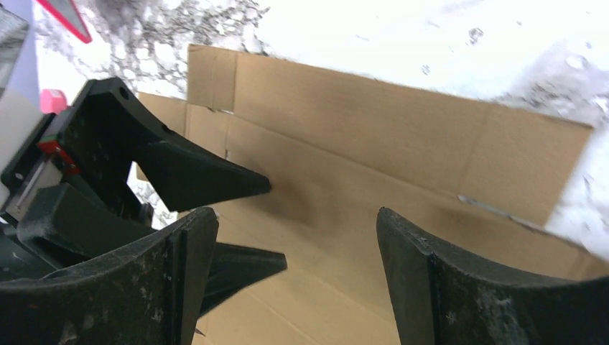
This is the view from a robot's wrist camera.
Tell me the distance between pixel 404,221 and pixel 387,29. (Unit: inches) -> Straight line: 4.3 in.
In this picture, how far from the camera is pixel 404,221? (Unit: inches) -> 4.7 in, roughly.
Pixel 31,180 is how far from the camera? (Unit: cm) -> Close to 12.4 cm.
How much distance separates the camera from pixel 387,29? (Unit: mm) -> Pixel 387,29 sits about 169 mm away.
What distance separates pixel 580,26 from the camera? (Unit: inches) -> About 4.9 in.
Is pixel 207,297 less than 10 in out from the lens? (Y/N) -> Y
